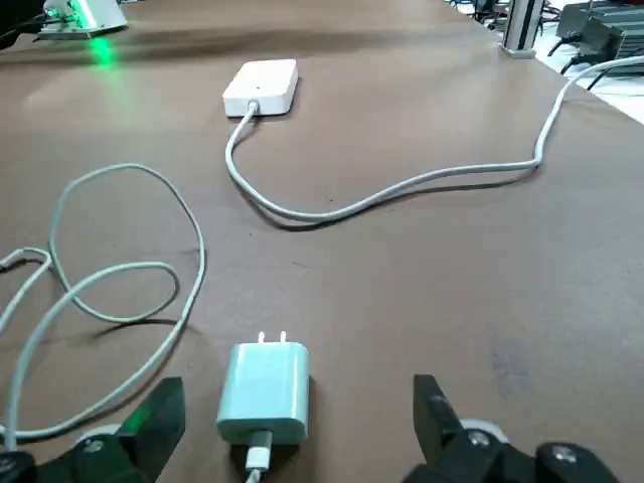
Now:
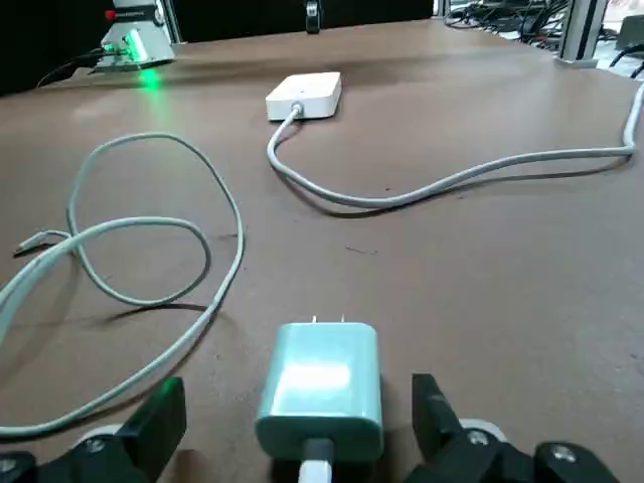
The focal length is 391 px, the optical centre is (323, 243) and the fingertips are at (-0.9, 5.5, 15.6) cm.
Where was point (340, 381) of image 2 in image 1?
[276, 391]
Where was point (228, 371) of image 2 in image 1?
[197, 376]
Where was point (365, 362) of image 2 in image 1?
[296, 375]
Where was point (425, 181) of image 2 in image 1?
[364, 193]
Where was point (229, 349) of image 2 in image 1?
[197, 358]
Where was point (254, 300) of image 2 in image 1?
[215, 312]
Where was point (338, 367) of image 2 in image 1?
[275, 380]
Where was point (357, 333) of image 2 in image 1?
[291, 352]
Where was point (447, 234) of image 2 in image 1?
[377, 248]
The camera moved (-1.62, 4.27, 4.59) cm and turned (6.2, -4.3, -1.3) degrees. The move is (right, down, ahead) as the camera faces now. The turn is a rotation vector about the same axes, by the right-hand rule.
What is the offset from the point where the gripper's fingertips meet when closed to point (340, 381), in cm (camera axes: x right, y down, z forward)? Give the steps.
Match in image 1: (276, 391)
Lens distortion: small
With the camera's turn undone = (276, 391) rotated by (-6.2, 4.3, 1.3) degrees = (300, 440)
Shift in y = 440 - 381 = 59 px
Pixels from centre = 440 - 243 = 197 px
Depth = (focal length * move down - pixels from centre * move ahead) / shift = (391 * 4.27 - 197 * 4.59) / 59 = (1669.57 - 904.23) / 59 = 765.34 / 59 = 13.0 cm
Right of the camera = (x - centre x) * depth / focal length = (340 - 323) * 13.0 / 391 = 0.6 cm
Down from the camera = (y - centre y) * depth / focal length = (381 - 243) * 13.0 / 391 = 4.6 cm
From the fingertips = (right, down, depth) - fingertips = (0.6, 4.6, 13.0) - (-0.9, 5.5, 15.6) = (1.5, -0.9, -2.6) cm
Between the fingers? maybe
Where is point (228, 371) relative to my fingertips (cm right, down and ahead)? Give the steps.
Match in image 1: (197, 376)
Lens distortion: small
With the camera's turn undone = (197, 376) rotated by (-6.2, 4.3, 1.3) degrees = (221, 419)
Shift in y = 419 - 371 = 48 px
Pixels from centre = 419 - 243 = 176 px
Depth = (focal length * move down - pixels from centre * move ahead) / shift = (391 * 4.27 - 176 * 4.59) / 48 = (1669.57 - 807.84) / 48 = 861.73 / 48 = 18.0 cm
Right of the camera = (x - centre x) * depth / focal length = (228 - 323) * 18.0 / 391 = -4.4 cm
Down from the camera = (y - centre y) * depth / focal length = (371 - 243) * 18.0 / 391 = 5.9 cm
From the fingertips = (right, down, depth) - fingertips = (-4.4, 5.9, 18.0) - (-0.9, 5.5, 15.6) = (-3.5, 0.4, 2.4) cm
Between the fingers? no
